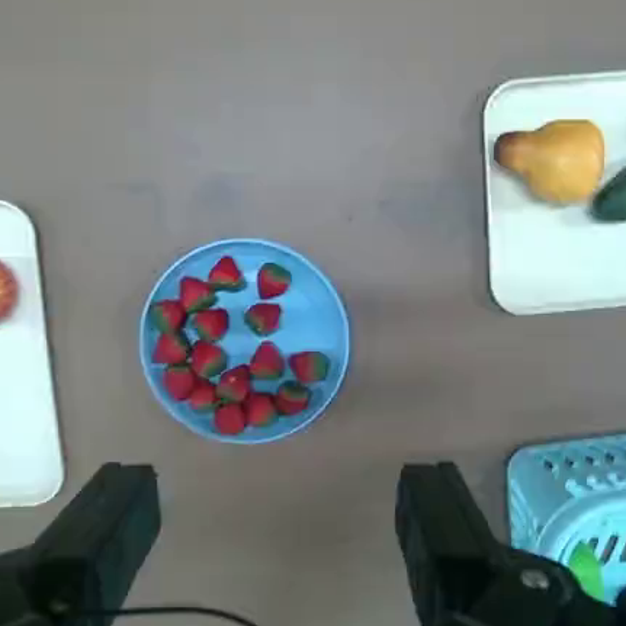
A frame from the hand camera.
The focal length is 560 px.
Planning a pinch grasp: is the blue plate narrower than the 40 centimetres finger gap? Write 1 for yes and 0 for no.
1
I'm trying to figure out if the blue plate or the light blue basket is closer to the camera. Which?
Going with the light blue basket.
